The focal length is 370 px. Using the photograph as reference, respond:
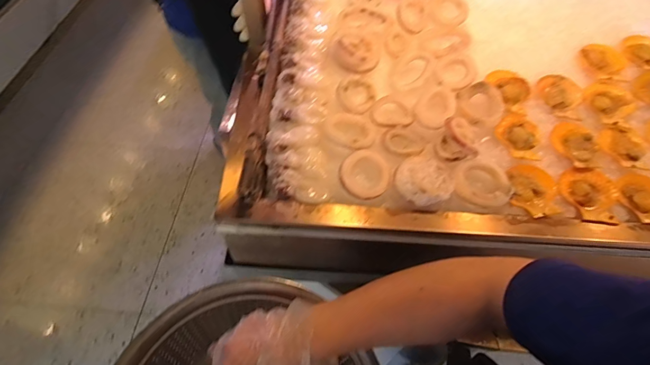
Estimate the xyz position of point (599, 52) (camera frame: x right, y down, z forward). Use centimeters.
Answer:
(40.4, -19.2, 53.9)

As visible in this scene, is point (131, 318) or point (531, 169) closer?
point (531, 169)

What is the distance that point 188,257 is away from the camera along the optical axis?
152.2 centimetres

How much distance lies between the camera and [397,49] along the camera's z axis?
1.775 feet

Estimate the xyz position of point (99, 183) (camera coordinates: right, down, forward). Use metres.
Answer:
(-1.136, 0.004, 1.850)

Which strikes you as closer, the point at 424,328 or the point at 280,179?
the point at 424,328

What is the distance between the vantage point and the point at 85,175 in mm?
1865

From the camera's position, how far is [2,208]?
5.556ft

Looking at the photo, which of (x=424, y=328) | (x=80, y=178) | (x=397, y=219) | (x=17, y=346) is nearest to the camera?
(x=424, y=328)

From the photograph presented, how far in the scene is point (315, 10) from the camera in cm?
55.6

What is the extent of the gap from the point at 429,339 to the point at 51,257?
1679mm

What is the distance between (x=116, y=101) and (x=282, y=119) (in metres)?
2.03

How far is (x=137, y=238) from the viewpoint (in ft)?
5.12

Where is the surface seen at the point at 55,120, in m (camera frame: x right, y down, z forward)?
(-1.445, -0.333, 1.964)

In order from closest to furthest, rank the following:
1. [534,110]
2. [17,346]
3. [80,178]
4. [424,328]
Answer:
[424,328] < [534,110] < [17,346] < [80,178]

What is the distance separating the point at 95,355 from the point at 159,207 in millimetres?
625

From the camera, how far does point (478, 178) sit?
0.47 metres

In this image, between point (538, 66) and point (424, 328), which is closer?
point (424, 328)

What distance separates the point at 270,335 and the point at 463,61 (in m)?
0.44

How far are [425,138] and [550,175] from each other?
0.545 feet

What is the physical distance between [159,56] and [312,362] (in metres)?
2.53

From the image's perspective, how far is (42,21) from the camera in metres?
2.23

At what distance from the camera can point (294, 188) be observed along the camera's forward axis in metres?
0.45
